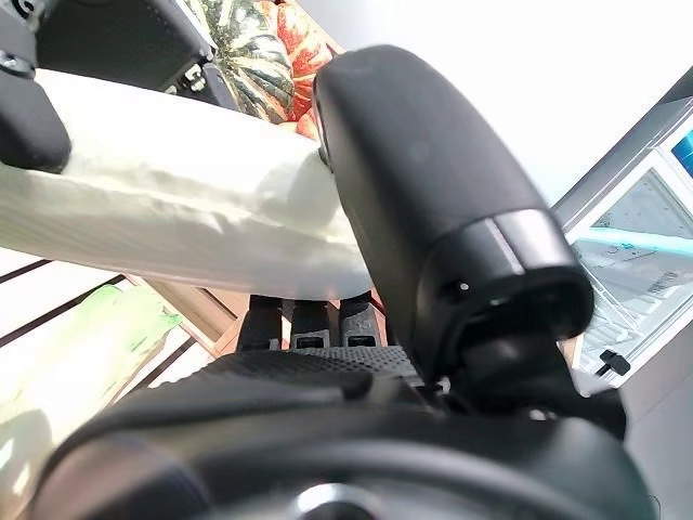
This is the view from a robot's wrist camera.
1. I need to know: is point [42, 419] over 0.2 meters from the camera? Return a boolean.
True
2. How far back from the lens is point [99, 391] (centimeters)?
31.0
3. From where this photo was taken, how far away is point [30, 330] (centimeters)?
30.5
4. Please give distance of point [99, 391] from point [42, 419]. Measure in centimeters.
4.4
